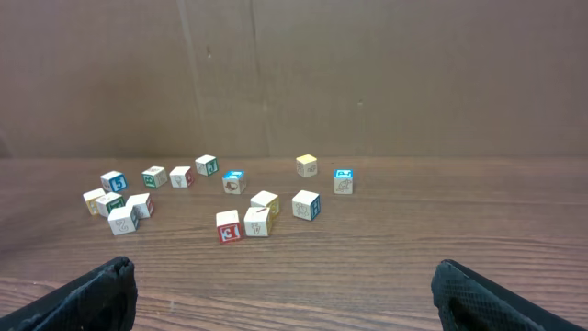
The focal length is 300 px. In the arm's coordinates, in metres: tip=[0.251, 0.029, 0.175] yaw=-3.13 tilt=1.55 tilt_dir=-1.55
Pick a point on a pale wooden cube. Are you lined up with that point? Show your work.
Pale wooden cube: pixel (307, 164)
Spot straight below the gripper: below the image
Gap right in the image ≈ 0.012 m
Gap up in the image ≈ 0.418 m
Image right, in the arm's axes = (cos(yaw), sin(yaw)) = (cos(-3.13), sin(-3.13)) = (-1.000, -0.012)
Image up, in the arm's axes = (-sin(yaw), cos(yaw)) = (0.012, -1.000)
Move = gap right × image right + gap up × image up = 0.012 × (-1.000, -0.012) + 0.418 × (0.012, -1.000) = (-0.007, -0.418) m
Target = tip + move = (0.251, 0.029) + (-0.007, -0.418) = (0.244, -0.389) m
Length of the move = √((-0.007)² + (-0.418)²) = 0.418 m
Lined up (within 0.02 m)? 0.418 ≥ 0.02, so no
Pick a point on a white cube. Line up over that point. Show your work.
White cube: pixel (307, 199)
Spot straight below the gripper: below the image
Gap right in the image ≈ 0.008 m
Gap up in the image ≈ 0.299 m
Image right, in the arm's axes = (cos(yaw), sin(yaw)) = (cos(-3.13), sin(-3.13)) = (-1.000, -0.012)
Image up, in the arm's axes = (-sin(yaw), cos(yaw)) = (0.012, -1.000)
Move = gap right × image right + gap up × image up = 0.008 × (-1.000, -0.012) + 0.299 × (0.012, -1.000) = (-0.004, -0.299) m
Target = tip + move = (0.251, 0.029) + (-0.004, -0.299) = (0.247, -0.270) m
Length of the move = √((-0.004)² + (-0.299)²) = 0.299 m
Lined up already (within 0.02 m)? 0.299 ≥ 0.02, so no
